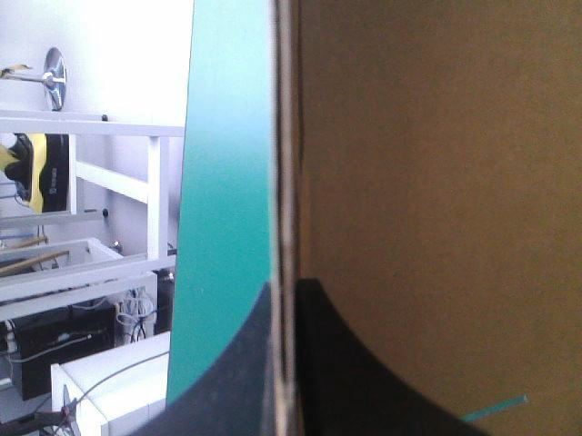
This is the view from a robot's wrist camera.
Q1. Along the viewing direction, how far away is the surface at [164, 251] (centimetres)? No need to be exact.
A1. 159 centimetres, roughly.

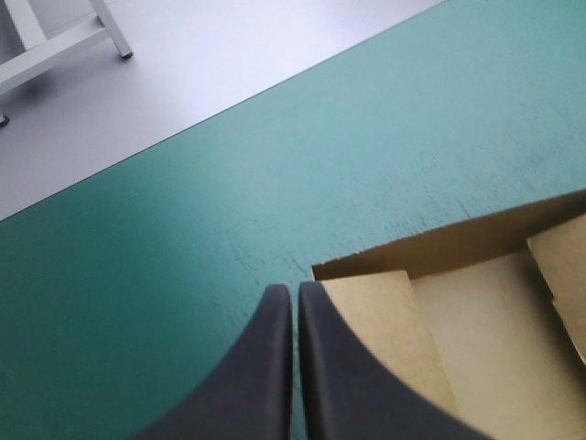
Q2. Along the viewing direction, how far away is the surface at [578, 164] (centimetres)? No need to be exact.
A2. 51 centimetres, roughly.

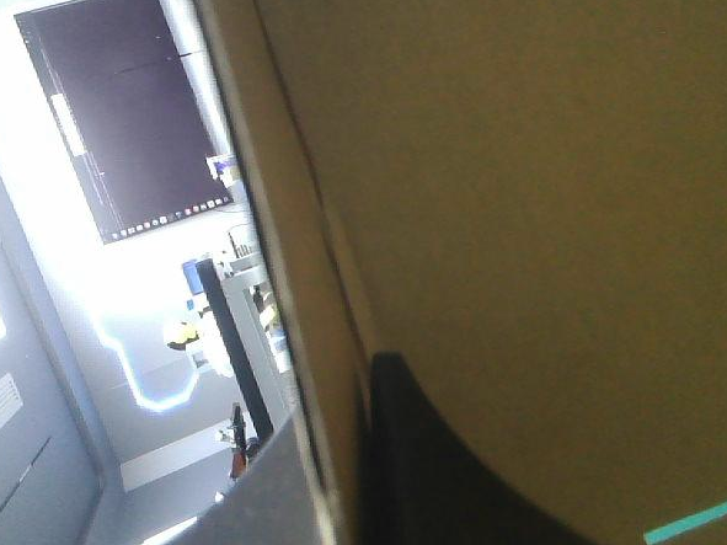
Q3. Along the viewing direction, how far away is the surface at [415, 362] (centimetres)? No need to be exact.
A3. 16 centimetres, roughly.

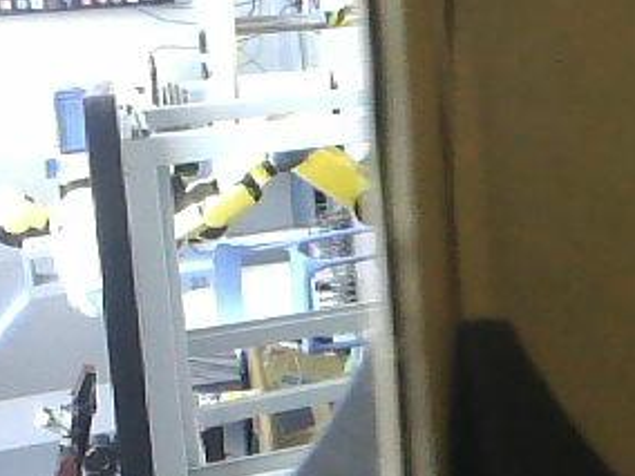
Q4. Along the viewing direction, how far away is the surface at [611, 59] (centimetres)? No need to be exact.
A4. 14 centimetres, roughly.

